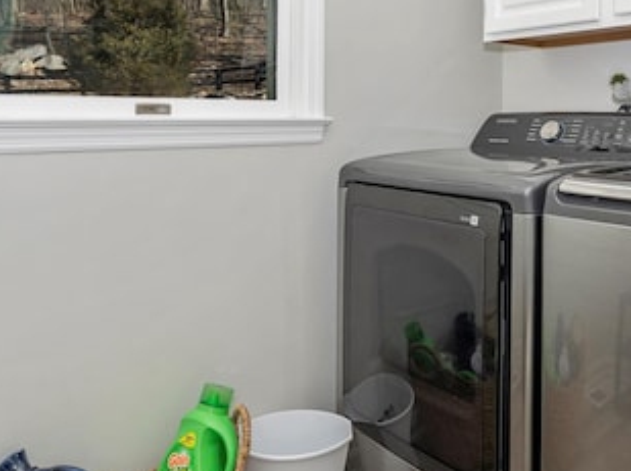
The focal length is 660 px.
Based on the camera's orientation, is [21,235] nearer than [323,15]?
Yes

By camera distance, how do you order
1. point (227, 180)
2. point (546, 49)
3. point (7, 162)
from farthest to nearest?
point (546, 49) > point (227, 180) > point (7, 162)

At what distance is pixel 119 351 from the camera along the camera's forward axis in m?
1.77

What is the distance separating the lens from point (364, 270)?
1.94m

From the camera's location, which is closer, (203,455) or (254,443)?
(203,455)

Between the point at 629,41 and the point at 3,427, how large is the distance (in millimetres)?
2085

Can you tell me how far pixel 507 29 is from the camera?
6.73ft

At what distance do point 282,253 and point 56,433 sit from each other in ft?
2.30

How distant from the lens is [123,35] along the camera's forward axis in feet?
5.78

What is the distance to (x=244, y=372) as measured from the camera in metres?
1.98

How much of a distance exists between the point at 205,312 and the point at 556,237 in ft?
3.21

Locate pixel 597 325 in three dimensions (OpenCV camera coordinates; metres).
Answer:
(0.57, 0.18, 1.30)

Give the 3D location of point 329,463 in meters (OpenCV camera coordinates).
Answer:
(0.05, 0.59, 1.86)

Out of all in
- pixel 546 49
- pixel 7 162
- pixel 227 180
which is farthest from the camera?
pixel 546 49

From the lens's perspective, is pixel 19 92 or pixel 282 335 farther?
pixel 282 335

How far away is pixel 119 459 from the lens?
5.92ft

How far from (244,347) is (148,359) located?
27cm

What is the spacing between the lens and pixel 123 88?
5.83ft

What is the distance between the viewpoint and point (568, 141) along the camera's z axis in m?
1.90

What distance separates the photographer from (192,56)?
6.17 feet

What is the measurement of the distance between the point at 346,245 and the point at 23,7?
1.05 metres

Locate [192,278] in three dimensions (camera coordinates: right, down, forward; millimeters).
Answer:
(-315, 103, 1853)

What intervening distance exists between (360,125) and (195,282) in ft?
2.32
